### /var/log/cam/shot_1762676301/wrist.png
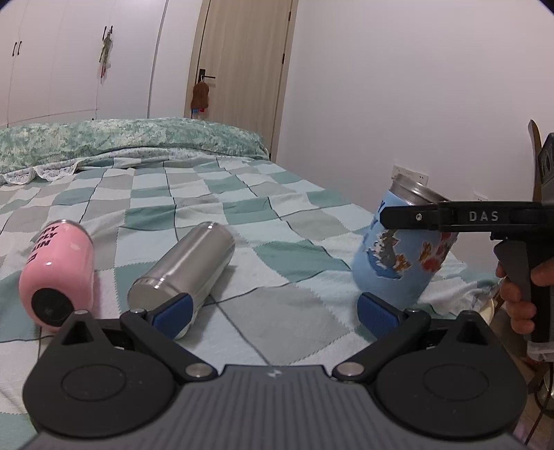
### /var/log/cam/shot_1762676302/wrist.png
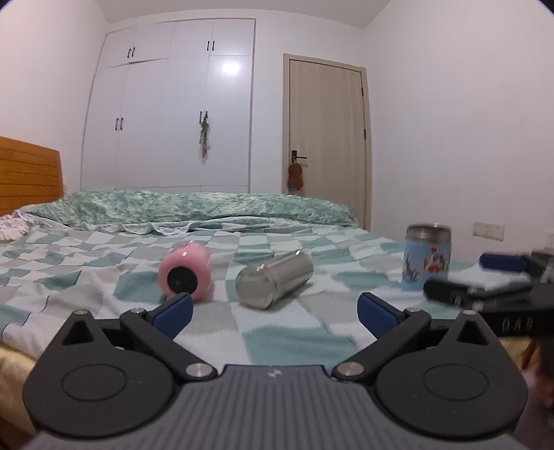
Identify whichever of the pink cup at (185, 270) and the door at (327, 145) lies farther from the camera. The door.
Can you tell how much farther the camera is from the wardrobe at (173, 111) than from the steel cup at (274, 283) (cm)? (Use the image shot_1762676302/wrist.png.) Around 174.8 cm.
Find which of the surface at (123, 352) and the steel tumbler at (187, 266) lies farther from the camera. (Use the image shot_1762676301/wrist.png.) The steel tumbler at (187, 266).
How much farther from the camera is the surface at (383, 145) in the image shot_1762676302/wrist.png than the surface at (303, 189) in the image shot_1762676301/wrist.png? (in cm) 160.3 cm.
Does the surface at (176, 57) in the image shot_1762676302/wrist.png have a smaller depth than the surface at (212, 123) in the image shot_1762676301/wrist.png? No.
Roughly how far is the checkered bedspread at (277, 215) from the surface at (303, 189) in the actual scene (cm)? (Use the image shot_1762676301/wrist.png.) Around 19.1 cm.
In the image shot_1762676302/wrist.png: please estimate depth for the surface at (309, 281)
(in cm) Around 47.2 cm.
